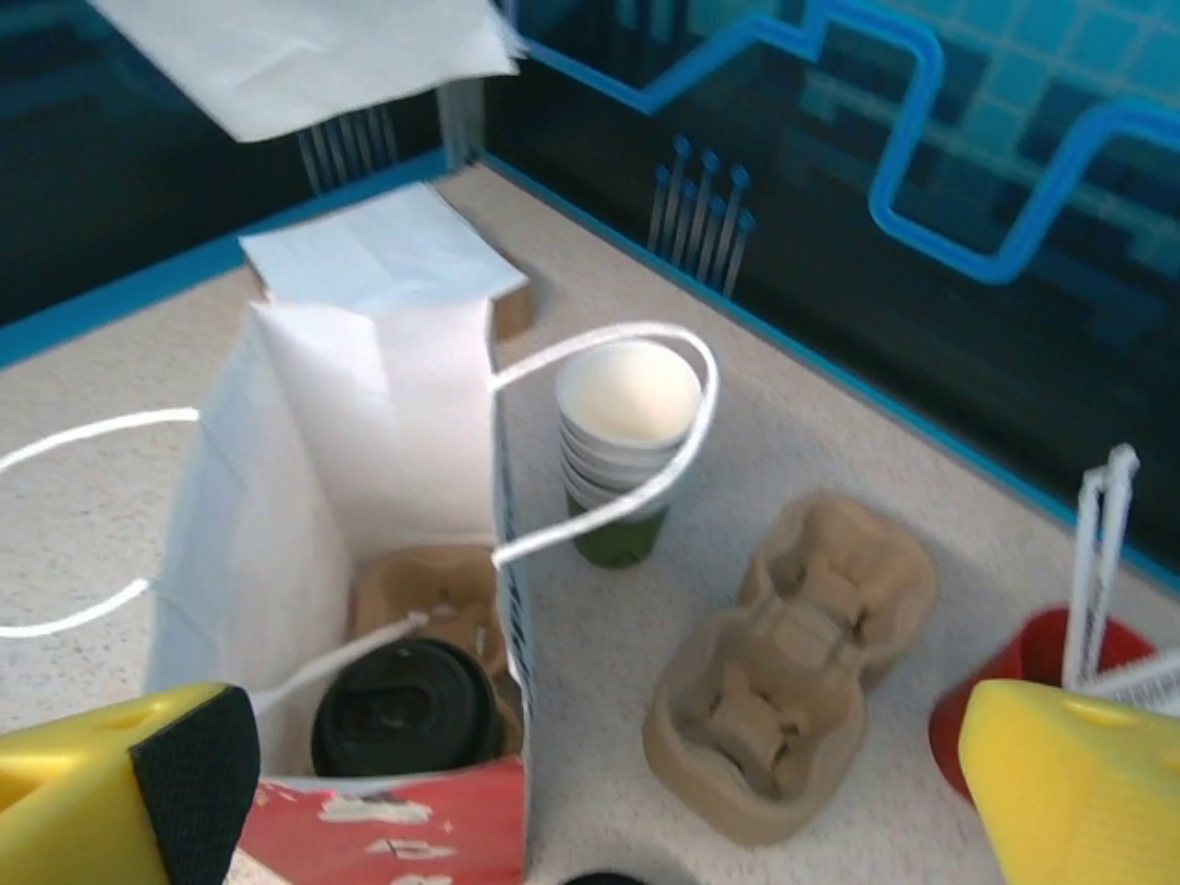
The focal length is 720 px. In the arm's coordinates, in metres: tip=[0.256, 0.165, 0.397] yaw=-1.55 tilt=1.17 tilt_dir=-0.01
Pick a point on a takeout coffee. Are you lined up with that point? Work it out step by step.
Takeout coffee: at (408, 705)
Going straight down, the gripper lands: below the image
Gap right in the image ≈ -0.075 m
Gap up in the image ≈ 0.097 m
Image right, in the arm's axes = (cos(yaw), sin(yaw)) = (cos(-1.55), sin(-1.55)) = (0.021, -1.000)
Image up, in the arm's axes = (-sin(yaw), cos(yaw)) = (1.000, 0.021)
Move = gap right × image right + gap up × image up = -0.075 × (0.021, -1.000) + 0.097 × (1.000, 0.021) = (0.095, 0.077) m
Goal = tip + move = (0.256, 0.165) + (0.095, 0.077) = (0.351, 0.242) m
Length of the move = √(0.095² + 0.077²) = 0.122 m
Lined up (within 0.02 m)? 0.122 ≥ 0.02, so no
